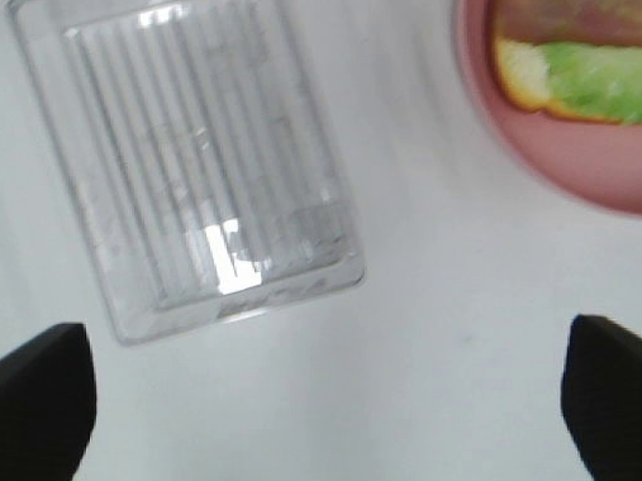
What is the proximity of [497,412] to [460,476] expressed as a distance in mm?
44

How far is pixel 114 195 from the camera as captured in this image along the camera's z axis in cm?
36.2

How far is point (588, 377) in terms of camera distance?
4.44 inches

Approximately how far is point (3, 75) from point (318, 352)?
0.240 m

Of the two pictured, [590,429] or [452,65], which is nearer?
[590,429]

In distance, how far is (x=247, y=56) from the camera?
35.8 cm

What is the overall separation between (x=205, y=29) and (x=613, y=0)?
22.5 cm

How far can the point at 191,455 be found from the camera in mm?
377

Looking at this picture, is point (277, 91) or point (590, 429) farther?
point (277, 91)

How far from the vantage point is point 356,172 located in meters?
0.367

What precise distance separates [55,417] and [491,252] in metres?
0.305

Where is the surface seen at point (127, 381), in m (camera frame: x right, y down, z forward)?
(-0.112, 0.081, 0.372)

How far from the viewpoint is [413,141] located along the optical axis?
366mm

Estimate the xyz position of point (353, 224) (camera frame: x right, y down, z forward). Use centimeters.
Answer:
(2.0, -0.9, 36.9)

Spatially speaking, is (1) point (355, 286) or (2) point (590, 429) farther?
(1) point (355, 286)

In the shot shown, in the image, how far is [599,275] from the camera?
376mm

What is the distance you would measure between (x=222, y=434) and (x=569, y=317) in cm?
21.7

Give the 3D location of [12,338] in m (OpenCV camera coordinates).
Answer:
(-0.177, 0.056, 0.367)

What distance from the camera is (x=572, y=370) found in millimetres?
119

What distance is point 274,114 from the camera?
0.361 metres

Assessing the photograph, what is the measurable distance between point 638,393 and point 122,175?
31.6 centimetres
